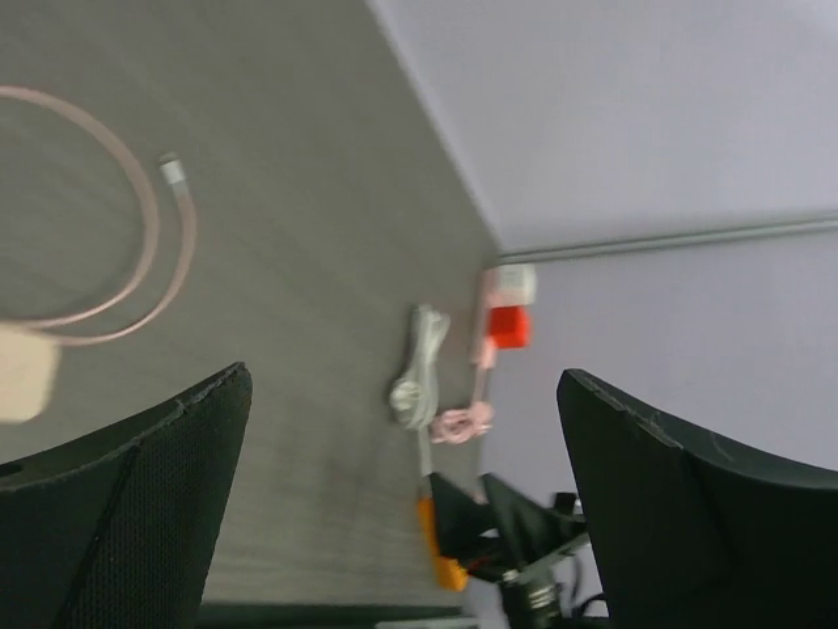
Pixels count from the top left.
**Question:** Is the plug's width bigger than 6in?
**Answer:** No.

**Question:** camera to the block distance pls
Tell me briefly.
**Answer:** 38.1in from the camera.

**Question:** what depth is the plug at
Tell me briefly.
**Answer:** Roughly 36.0in from the viewpoint.

